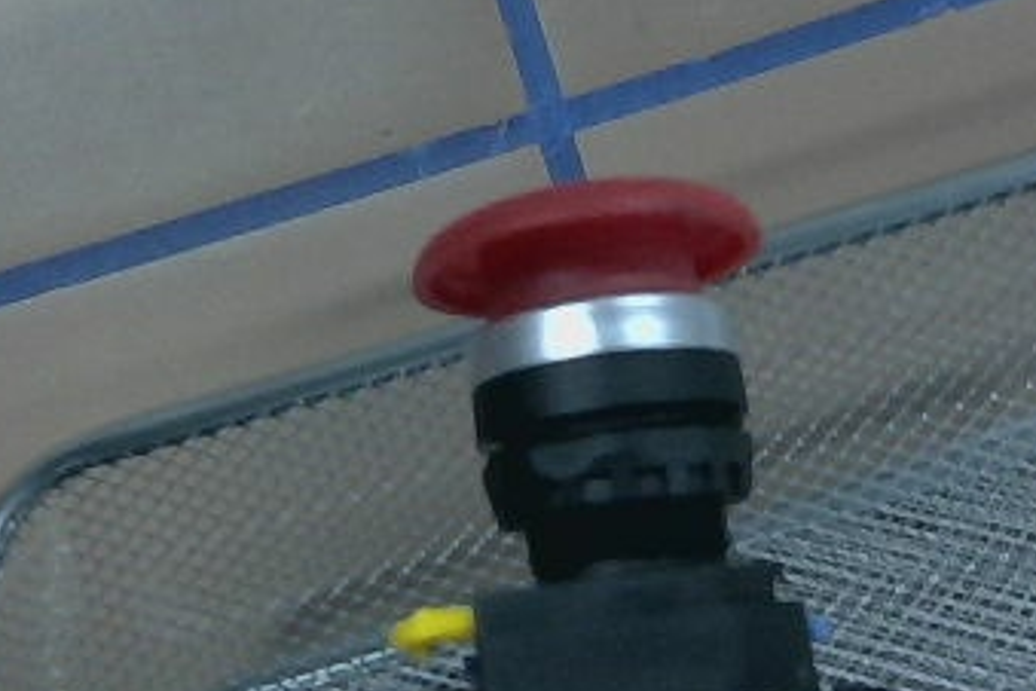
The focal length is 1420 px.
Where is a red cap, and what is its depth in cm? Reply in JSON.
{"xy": [609, 236], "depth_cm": 16.0}
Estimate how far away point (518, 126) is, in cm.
40.3
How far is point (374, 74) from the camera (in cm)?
40.5
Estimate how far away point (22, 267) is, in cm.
40.2
